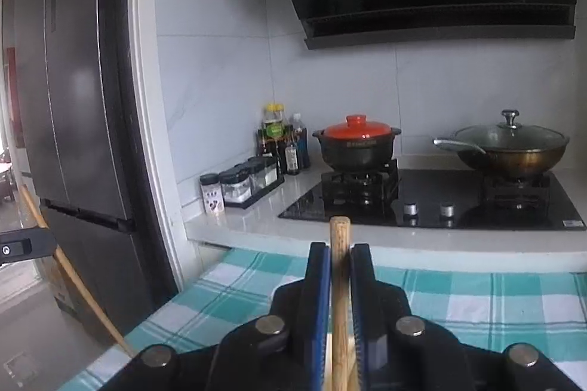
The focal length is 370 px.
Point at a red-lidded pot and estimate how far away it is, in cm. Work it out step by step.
Location: (361, 144)
Endpoints: (323, 159), (396, 127)
Size in pixels = √((396 - 323)² + (159 - 127)²) = 80 px
True size ≈ 22.3 cm
Depth = focal length × true size / size in pixels = 370 × 22.3 / 80 = 103.1 cm
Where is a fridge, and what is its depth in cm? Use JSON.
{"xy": [89, 179], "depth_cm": 100.1}
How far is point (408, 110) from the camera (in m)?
1.246
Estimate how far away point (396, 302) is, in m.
0.092
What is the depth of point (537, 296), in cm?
57.2
